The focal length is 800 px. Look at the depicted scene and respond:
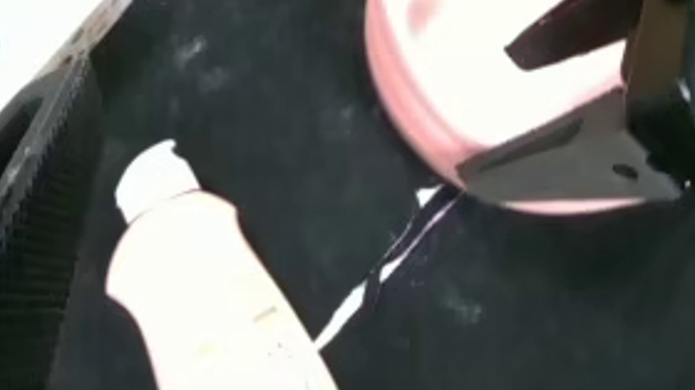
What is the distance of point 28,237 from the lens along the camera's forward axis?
0.09 meters

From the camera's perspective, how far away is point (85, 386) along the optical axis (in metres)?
0.27

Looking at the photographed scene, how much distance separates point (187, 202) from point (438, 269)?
0.11 m

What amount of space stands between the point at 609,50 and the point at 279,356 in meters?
0.20

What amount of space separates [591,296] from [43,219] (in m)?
0.28

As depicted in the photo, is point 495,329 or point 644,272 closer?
point 495,329

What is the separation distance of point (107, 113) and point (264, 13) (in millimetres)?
78

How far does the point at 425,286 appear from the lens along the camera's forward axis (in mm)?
320

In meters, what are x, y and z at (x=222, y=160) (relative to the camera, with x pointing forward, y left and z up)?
(0.309, 0.048, 0.014)

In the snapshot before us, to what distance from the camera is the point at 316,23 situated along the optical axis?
0.34 metres

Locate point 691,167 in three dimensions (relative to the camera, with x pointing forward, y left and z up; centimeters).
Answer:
(19.8, -8.4, 0.7)

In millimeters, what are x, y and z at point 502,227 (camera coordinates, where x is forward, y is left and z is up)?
(338, -64, -13)

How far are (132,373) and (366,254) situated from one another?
9.6 centimetres

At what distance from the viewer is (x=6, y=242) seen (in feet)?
0.28

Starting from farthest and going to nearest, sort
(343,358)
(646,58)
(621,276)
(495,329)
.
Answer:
(621,276)
(495,329)
(343,358)
(646,58)

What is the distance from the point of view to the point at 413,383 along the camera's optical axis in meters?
0.31

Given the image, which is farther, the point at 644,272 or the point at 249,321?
the point at 644,272

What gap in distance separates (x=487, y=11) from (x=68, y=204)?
26.9cm

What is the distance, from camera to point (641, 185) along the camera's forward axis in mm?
214

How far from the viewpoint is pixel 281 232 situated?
308 millimetres

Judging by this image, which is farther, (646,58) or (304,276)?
(304,276)

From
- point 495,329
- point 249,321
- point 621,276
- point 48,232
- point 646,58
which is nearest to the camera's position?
point 48,232

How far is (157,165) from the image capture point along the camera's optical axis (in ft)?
0.93
